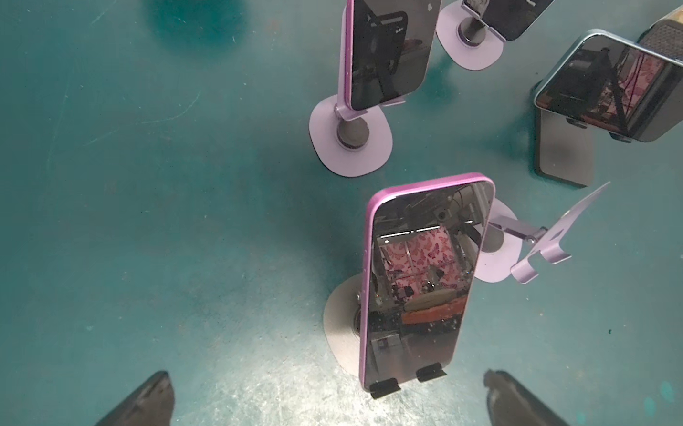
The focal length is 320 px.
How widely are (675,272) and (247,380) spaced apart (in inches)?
19.01

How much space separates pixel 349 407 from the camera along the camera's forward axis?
0.276 metres

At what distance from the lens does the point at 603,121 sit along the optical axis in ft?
1.090

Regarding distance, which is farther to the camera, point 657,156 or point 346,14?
point 657,156

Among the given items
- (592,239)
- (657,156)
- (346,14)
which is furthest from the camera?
(657,156)

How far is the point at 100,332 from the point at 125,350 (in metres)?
0.023

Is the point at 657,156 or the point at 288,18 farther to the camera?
the point at 657,156

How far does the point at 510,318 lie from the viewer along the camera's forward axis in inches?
12.91

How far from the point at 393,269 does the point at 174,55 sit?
279 mm

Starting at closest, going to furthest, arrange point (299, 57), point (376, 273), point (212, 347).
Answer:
point (376, 273) → point (212, 347) → point (299, 57)

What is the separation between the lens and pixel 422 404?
29.1cm

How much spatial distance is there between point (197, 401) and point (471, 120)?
368 millimetres

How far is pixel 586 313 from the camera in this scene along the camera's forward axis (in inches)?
13.78

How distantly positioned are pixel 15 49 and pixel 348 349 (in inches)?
14.95

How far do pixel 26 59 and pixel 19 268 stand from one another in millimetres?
170

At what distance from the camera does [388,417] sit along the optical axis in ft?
0.926

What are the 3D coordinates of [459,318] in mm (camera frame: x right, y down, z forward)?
(77, 65, 216)

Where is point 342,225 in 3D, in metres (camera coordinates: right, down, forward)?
(0.000, 0.010, 0.305)

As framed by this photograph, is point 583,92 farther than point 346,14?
Yes

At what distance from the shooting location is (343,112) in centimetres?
26.1

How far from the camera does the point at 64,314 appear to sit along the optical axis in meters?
0.238

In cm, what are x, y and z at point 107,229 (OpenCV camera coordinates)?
(-19.4, 1.3, 25.5)

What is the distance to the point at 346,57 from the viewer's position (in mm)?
223
